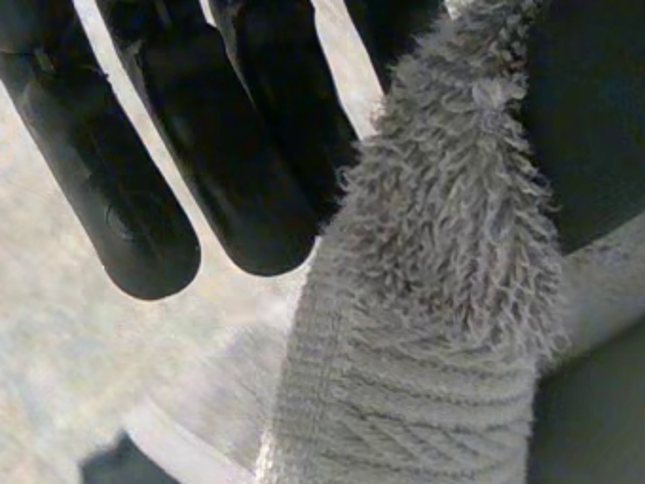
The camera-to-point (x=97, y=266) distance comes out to 25.3 inches.
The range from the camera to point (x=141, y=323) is 25.7 inches.
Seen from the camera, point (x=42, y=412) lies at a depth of 25.3 inches.
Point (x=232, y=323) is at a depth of 26.1 inches.
